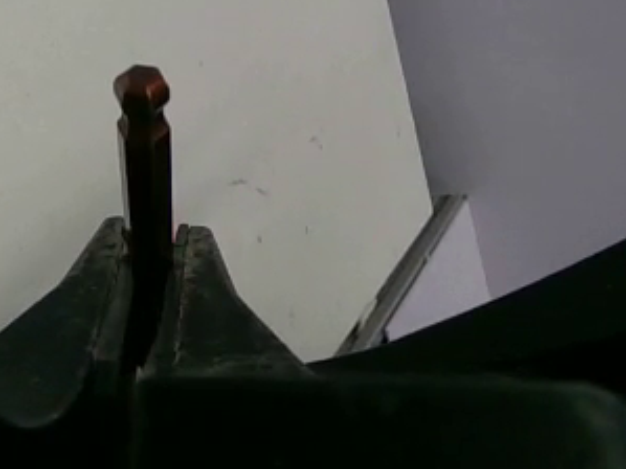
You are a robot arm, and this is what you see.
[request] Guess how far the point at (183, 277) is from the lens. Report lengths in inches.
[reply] around 4.4 inches
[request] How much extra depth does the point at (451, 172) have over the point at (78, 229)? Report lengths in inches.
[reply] around 15.1 inches
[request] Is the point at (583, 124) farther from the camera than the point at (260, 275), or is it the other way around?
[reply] the point at (583, 124)
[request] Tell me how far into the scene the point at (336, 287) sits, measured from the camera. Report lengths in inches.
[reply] around 21.1 inches
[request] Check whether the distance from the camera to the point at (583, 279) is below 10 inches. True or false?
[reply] true
